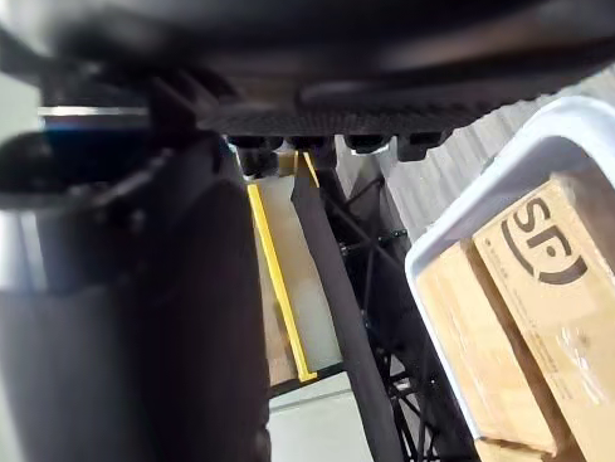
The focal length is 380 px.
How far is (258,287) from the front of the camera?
2.89 inches

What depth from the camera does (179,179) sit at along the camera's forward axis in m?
0.054

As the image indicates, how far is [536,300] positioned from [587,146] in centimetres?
14.7

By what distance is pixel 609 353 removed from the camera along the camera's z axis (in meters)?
0.267

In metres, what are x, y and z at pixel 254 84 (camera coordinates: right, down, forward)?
(-0.008, -0.022, 0.058)

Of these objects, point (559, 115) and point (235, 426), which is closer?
point (235, 426)

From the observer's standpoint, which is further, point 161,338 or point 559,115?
point 559,115

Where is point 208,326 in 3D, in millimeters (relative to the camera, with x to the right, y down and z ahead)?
(-15, 15, 59)

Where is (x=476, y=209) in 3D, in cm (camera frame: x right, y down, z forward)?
(16.0, -2.0, 36.2)

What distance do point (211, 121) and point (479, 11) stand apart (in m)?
0.044

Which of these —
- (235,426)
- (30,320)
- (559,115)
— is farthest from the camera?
(559,115)

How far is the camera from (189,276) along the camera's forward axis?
2.20 inches

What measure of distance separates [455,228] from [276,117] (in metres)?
0.375

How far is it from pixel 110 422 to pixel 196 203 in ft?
0.101

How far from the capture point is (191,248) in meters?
0.057

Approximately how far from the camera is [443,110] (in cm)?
6.7

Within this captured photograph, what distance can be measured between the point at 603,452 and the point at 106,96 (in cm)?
41.2

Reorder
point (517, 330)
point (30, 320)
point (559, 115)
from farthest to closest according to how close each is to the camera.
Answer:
point (517, 330)
point (559, 115)
point (30, 320)

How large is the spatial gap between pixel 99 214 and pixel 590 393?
0.373 m

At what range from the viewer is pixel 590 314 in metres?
0.271

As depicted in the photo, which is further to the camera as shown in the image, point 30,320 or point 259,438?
point 259,438

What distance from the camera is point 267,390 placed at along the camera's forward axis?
0.250 feet

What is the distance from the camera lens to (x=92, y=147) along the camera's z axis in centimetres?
5.3
